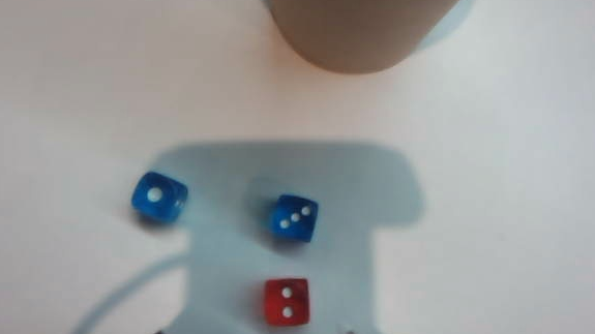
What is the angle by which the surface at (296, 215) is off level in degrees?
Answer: About 5 deg.
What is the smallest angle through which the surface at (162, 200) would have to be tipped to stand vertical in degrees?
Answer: About 76 deg.
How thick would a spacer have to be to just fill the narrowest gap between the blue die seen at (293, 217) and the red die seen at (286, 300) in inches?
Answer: About 0.4 inches.
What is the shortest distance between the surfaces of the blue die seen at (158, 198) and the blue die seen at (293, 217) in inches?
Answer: About 1.0 inches.
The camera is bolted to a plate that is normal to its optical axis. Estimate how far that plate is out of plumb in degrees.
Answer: About 78 deg.
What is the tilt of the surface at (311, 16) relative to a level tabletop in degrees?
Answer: About 82 deg.
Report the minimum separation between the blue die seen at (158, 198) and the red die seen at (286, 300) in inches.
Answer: About 1.2 inches.
